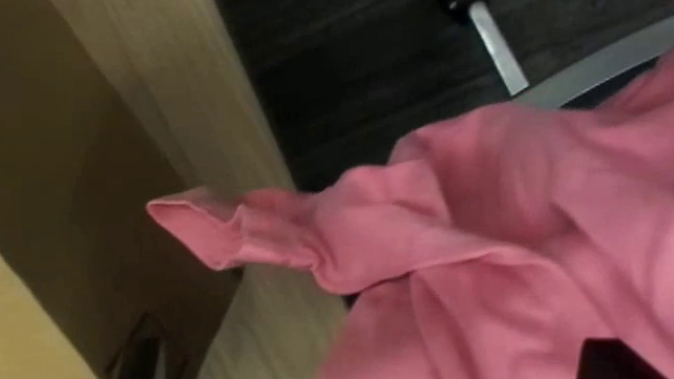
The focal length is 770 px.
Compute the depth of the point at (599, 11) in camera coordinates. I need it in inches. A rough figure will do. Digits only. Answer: 49
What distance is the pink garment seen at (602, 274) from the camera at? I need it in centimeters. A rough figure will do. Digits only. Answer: 22
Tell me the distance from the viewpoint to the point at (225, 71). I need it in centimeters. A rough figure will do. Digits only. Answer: 56
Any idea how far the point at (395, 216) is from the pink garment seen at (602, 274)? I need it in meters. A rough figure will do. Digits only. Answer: 0.07
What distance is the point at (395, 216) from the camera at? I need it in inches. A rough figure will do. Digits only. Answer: 10
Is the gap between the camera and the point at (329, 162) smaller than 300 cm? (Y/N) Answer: Y.
